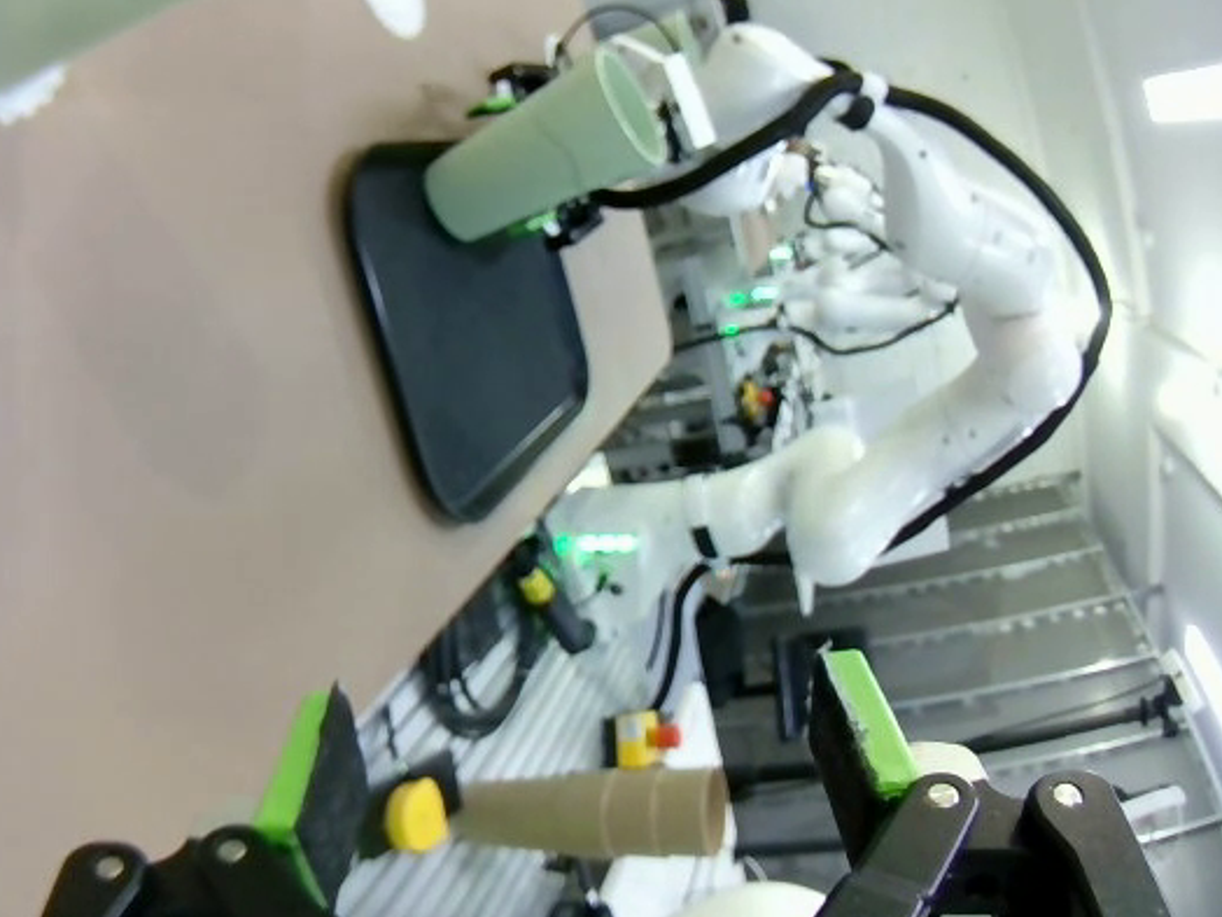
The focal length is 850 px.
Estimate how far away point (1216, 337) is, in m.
2.784
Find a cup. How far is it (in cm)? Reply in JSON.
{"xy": [584, 136], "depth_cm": 54.2}
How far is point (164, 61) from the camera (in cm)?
38.2
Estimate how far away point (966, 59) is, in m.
3.886
